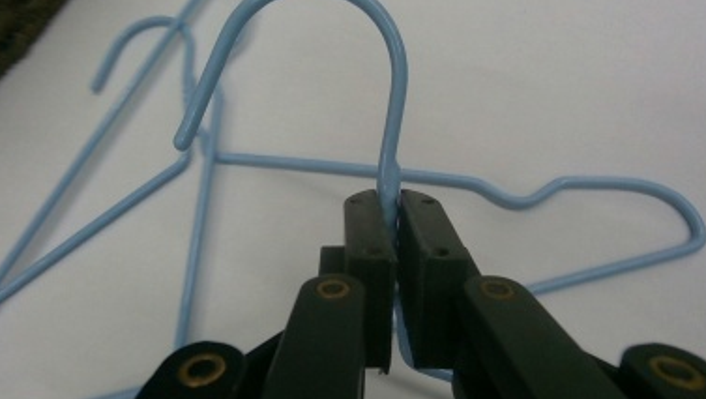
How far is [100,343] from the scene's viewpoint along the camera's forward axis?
175 millimetres

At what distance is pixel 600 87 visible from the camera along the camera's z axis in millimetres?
189

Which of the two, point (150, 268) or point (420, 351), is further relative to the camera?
point (150, 268)

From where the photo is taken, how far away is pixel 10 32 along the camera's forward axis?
228 millimetres

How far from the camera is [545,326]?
0.062 m

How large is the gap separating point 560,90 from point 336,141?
108mm

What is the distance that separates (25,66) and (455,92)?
24.3 centimetres

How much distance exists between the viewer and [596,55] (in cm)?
19.5

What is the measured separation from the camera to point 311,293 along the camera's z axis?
0.071 metres

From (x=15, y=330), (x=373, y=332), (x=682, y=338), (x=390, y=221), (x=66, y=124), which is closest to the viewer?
(x=373, y=332)

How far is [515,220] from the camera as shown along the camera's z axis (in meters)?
0.173

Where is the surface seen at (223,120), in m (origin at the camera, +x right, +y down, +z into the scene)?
(-0.065, -0.040, 0.206)

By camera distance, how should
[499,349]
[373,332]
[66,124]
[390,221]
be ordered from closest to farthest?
[499,349] < [373,332] < [390,221] < [66,124]

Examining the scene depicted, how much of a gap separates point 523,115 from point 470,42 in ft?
0.156

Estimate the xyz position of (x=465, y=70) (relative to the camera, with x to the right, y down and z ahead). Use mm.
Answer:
(55, -63, 200)

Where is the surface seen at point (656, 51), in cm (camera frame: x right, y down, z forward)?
(14.2, -7.0, 19.2)

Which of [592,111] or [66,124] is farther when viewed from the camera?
[66,124]

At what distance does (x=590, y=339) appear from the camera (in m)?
0.154

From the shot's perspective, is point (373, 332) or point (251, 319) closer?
point (373, 332)

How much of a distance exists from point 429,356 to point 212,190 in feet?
0.479

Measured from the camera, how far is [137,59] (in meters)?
0.226

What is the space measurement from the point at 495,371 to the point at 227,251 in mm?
146

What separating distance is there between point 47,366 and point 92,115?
4.95 inches
